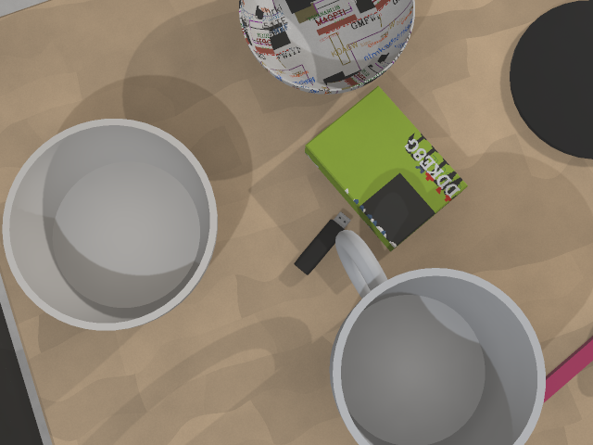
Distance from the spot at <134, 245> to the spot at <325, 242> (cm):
11.2 centimeters
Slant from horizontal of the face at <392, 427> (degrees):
0°
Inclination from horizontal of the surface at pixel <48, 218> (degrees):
67°
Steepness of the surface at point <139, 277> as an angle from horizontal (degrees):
0°
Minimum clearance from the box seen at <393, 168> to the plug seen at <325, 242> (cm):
0.6 centimeters
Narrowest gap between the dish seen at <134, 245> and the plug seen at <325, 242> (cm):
4.9 centimeters
